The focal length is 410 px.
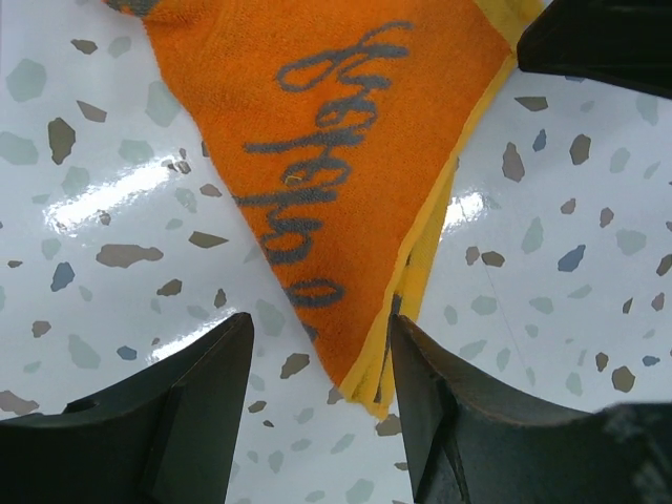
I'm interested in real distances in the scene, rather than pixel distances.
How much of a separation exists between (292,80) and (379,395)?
165mm

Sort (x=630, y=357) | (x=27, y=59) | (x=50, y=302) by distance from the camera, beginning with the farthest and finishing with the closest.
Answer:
(x=630, y=357) > (x=50, y=302) > (x=27, y=59)

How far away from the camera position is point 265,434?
0.229 m

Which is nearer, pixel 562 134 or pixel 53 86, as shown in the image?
pixel 53 86

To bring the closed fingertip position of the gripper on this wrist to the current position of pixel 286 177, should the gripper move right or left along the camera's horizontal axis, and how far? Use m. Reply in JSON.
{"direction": "left", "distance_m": 0.019}

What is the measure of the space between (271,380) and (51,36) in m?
0.193

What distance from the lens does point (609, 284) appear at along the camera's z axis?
23.8 centimetres

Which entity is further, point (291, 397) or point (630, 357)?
point (630, 357)

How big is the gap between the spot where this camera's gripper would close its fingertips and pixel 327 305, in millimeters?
62

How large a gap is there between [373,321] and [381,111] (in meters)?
0.104

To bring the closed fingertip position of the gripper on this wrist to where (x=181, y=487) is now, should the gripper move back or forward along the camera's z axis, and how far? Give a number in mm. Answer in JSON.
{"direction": "back", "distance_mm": 66}

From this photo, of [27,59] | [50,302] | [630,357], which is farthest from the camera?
[630,357]

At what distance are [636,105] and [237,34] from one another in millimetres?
211

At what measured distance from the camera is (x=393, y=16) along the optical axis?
0.188m

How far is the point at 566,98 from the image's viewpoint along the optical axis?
214 mm

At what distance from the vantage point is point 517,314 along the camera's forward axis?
0.769 feet

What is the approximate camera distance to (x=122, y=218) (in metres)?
0.198

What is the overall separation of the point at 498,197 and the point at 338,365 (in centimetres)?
12.4

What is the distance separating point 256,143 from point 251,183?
0.062 feet

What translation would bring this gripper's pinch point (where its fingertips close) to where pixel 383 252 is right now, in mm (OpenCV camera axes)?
(29, -26, 59)

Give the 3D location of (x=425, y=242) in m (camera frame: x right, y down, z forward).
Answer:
(0.044, -0.007, 0.215)

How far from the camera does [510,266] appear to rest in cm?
22.8

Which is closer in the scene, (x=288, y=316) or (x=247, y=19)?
(x=247, y=19)

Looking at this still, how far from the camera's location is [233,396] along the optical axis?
0.122 m

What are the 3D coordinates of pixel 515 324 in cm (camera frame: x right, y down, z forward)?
(9.9, 4.0, 23.5)

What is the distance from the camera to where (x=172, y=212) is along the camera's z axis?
0.657 ft

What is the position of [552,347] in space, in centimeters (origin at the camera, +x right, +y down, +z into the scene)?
(12.5, 5.4, 24.1)
